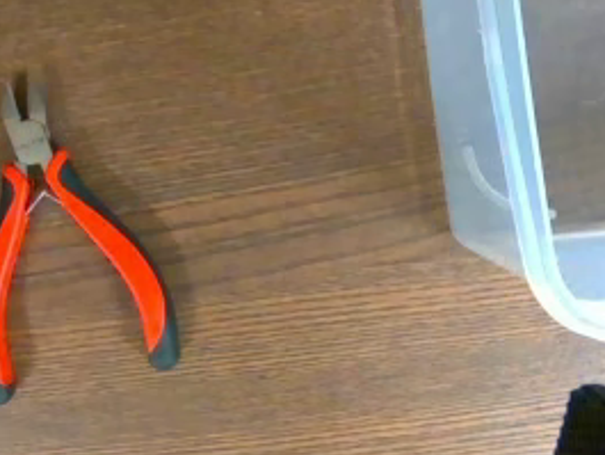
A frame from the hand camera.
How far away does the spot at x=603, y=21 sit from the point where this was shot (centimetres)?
About 27.1cm.
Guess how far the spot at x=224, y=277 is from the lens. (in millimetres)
263mm.
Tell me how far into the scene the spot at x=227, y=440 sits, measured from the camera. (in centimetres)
Depth: 26.7cm.
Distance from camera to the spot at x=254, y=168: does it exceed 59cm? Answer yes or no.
No
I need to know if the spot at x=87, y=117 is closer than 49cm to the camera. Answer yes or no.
Yes
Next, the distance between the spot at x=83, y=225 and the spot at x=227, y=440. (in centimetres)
Around 9.1cm, point to point.
